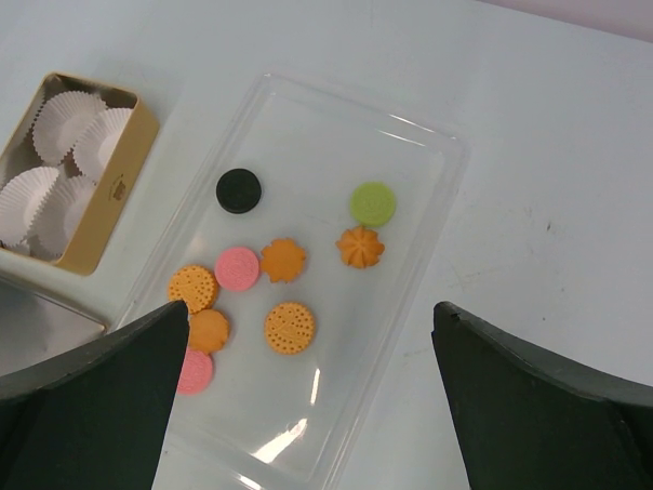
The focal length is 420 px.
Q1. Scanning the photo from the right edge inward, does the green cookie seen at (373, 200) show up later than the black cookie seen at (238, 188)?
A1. no

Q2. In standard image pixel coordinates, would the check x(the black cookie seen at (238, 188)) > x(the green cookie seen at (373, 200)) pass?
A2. no

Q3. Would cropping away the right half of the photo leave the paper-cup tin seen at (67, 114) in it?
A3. yes

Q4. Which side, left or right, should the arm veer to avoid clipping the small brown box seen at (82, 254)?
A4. right

